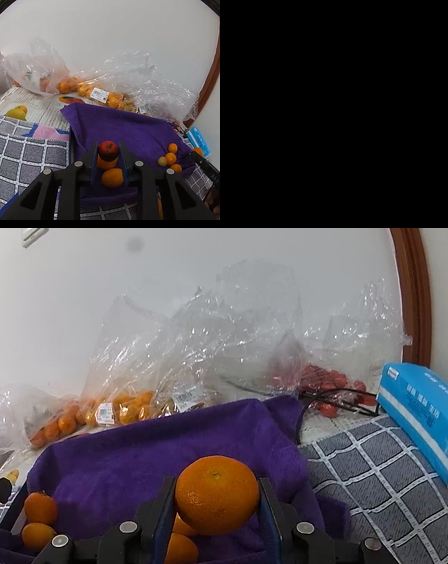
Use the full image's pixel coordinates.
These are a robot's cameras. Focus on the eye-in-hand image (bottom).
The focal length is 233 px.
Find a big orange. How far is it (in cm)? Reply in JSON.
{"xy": [217, 495], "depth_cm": 9.8}
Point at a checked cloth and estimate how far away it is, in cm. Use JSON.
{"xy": [401, 529], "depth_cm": 12.4}
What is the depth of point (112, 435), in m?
0.300
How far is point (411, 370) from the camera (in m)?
0.198
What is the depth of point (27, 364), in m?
0.432
